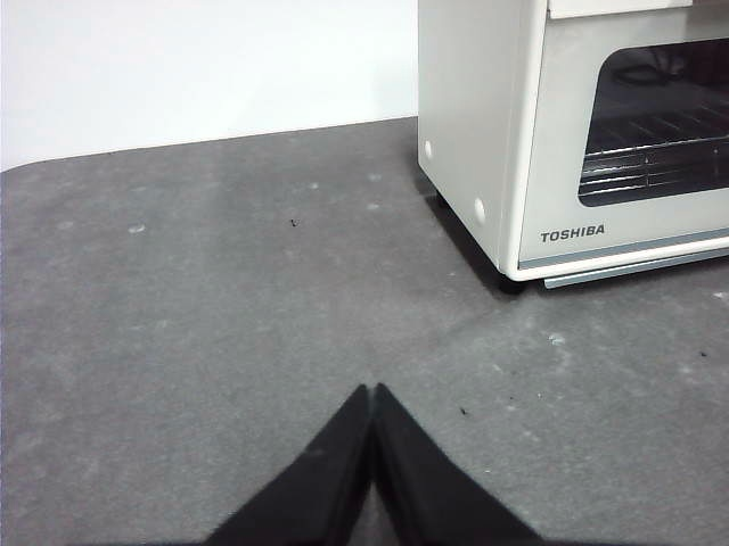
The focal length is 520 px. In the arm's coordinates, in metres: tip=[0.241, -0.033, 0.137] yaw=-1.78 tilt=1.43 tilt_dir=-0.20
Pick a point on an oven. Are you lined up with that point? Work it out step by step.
Oven: at (501, 135)
Spot straight below the gripper: below the image
Offset right in the image ≈ 0.074 m
Offset up in the image ≈ 0.205 m
Image right, in the arm's axes = (cos(yaw), sin(yaw)) = (cos(-1.78), sin(-1.78)) = (-0.208, -0.978)
Image up, in the arm's axes = (-sin(yaw), cos(yaw)) = (0.978, -0.208)
Move = offset right × image right + offset up × image up = 0.074 × (-0.208, -0.978) + 0.205 × (0.978, -0.208) = (0.185, -0.115) m
Target = tip + move = (0.241, -0.033) + (0.185, -0.115) = (0.426, -0.148) m
Distance to move = √(0.185² + (-0.115)²) = 0.218 m
Lined up (within 0.02 m)? 0.218 ≥ 0.02, so no
